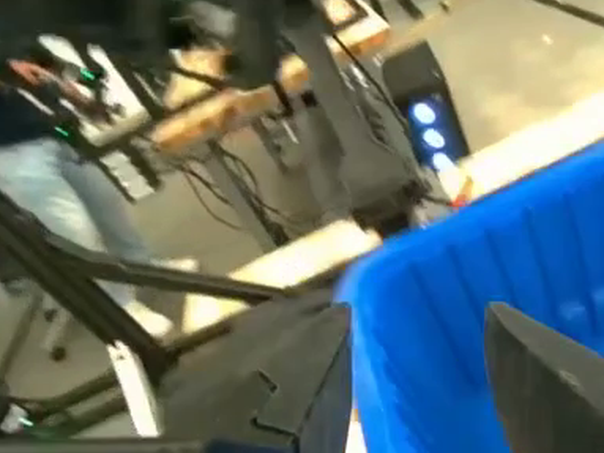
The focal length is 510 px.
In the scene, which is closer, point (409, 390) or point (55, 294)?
point (409, 390)

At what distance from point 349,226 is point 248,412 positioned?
74.0cm

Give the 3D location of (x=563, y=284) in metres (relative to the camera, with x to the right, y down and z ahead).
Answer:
(0.226, 0.050, 0.416)

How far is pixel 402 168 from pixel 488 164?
0.816 feet

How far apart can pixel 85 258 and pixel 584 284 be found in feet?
1.712

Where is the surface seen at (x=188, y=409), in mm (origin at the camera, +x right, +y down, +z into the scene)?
(-118, 194, 565)

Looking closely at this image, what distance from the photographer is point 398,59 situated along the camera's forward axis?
2.164 m

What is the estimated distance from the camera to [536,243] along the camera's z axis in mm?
390

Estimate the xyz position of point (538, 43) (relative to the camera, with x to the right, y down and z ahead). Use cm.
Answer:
(133.9, -104.2, 276.7)

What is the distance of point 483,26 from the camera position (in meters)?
3.256

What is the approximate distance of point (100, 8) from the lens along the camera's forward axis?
0.864ft

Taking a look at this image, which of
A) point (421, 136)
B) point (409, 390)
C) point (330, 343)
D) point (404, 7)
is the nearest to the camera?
point (330, 343)

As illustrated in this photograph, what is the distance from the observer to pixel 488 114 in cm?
249.0

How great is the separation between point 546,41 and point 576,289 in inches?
110.21

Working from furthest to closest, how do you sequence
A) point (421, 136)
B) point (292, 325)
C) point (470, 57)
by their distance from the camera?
point (470, 57), point (421, 136), point (292, 325)

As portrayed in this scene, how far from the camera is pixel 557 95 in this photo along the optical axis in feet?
7.600

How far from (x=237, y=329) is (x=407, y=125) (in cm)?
154.9

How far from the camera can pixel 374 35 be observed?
1.467m

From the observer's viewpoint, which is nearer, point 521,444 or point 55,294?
point 521,444

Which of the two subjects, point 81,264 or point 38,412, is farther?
point 38,412

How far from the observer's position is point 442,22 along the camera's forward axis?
141.60 inches

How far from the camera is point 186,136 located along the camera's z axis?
1.674 meters

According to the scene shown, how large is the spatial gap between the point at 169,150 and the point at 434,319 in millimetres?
1393
